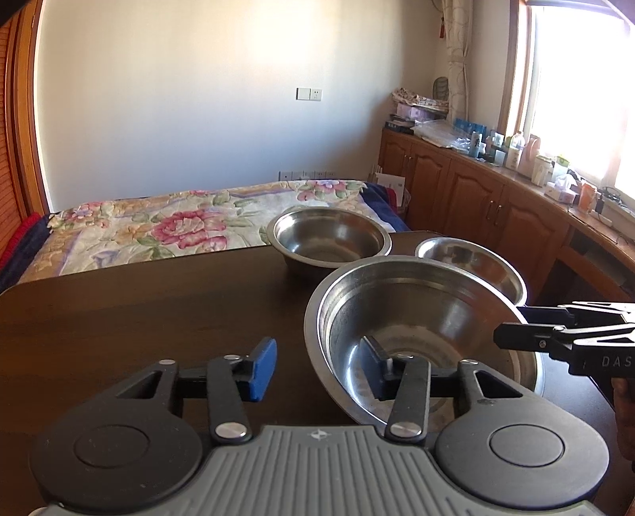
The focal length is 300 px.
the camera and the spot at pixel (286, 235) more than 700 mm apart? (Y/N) N
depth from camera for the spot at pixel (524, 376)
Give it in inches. About 6.3 in
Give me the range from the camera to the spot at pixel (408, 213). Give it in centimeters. About 184.4 cm
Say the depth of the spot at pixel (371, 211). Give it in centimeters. About 113.5 cm
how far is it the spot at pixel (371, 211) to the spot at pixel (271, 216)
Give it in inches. About 15.3 in
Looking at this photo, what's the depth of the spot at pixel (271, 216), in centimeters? About 103.7 cm
